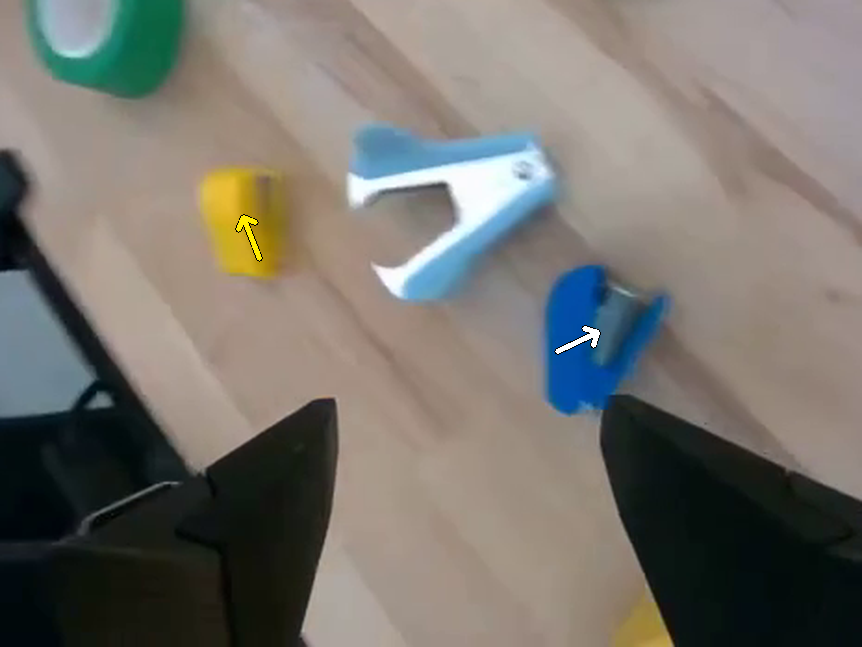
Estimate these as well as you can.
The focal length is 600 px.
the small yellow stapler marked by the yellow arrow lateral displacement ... 7 cm left
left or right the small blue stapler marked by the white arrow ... right
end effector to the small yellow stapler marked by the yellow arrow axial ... 11 cm
